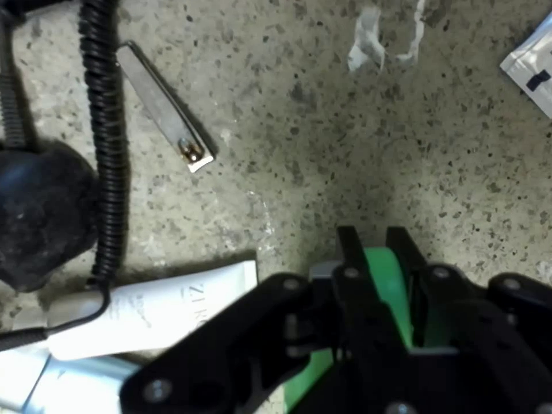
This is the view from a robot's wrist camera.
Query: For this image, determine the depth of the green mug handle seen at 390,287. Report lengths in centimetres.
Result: roughly 14.1 cm
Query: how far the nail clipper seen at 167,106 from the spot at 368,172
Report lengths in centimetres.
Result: roughly 9.5 cm
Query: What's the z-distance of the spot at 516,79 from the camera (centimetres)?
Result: roughly 18.1 cm
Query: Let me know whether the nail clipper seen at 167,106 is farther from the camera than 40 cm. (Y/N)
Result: N
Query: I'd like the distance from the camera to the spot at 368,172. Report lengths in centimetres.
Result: roughly 19.7 cm
